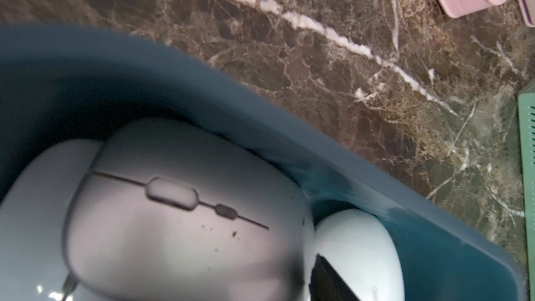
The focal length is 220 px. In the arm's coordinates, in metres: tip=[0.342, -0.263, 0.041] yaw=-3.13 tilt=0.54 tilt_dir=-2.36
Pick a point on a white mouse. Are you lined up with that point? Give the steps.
White mouse: pixel (353, 238)
Going straight down, the gripper lands at: (247, 267)
Error right in the image ≈ 0.058 m
Error up in the image ≈ 0.001 m
Image right, in the arm's axes = (cos(yaw), sin(yaw)) = (cos(-3.13), sin(-3.13)) = (-1.000, -0.012)
Image up, in the arm's axes = (-sin(yaw), cos(yaw)) = (0.012, -1.000)
Move = error right · image right + error up · image up = 0.058 · (-1.000, -0.012) + 0.001 · (0.012, -1.000) = (-0.058, -0.002) m
New position = tip + move = (0.342, -0.263) + (-0.058, -0.002) = (0.284, -0.265) m
Length of the move = √((-0.058)² + (-0.002)²) = 0.058 m
Lined up (within 0.02 m)? 0.058 ≥ 0.02, so no
